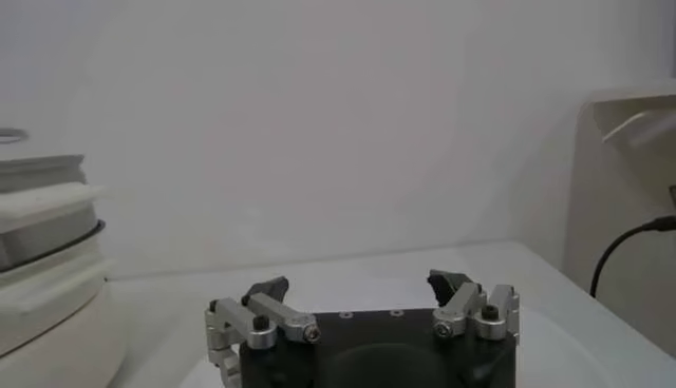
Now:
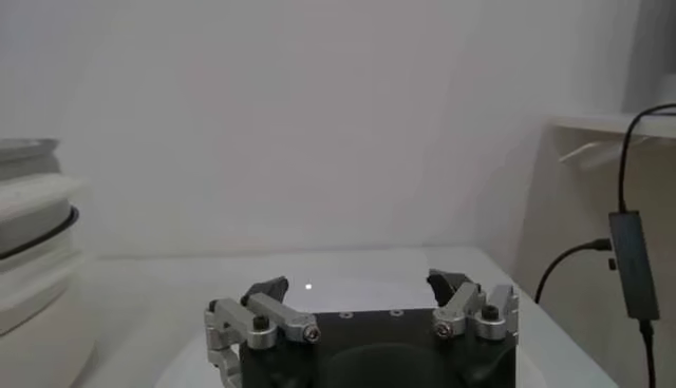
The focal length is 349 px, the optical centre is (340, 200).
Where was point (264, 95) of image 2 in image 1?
[282, 100]
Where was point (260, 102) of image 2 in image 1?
[278, 108]
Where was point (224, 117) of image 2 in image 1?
[245, 126]
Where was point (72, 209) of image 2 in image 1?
[99, 221]
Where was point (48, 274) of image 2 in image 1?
[71, 278]
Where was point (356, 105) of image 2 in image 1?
[375, 101]
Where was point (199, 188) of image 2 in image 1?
[225, 198]
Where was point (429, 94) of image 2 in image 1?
[450, 82]
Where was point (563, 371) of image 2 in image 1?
[631, 366]
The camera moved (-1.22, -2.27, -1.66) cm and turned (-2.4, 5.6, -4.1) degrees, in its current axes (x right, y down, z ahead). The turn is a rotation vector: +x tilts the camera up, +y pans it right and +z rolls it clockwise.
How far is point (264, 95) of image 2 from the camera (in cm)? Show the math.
Same point in image 1: (282, 100)
Lens distortion: small
Corrected for the turn = (282, 100) rotated by (2.4, -5.6, 4.1) degrees = (253, 76)
Disparity in y = 76 - 95 = -19 px
Pixels from centre = 76 - 200 = -124 px
Depth = (focal length * move down - pixels from centre * move ahead) / disparity = (349 * (-2.27) - (-124) * (-1.66)) / (-19) = (-792.23 - 205.84) / (-19) = -998.07 / (-19) = 52.5 cm
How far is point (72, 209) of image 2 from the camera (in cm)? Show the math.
Same point in image 1: (99, 221)
Lens distortion: small
Corrected for the turn = (99, 221) rotated by (2.4, -5.6, 4.1) degrees = (45, 188)
Disparity in x = 45 - 72 = -27 px
Pixels from centre = 45 - 340 = -295 px
Depth = (focal length * move right - pixels from centre * move ahead) / disparity = (349 * (-1.22) - (-295) * (-1.66)) / (-27) = (-425.78 - 489.7) / (-27) = -915.48 / (-27) = 33.9 cm
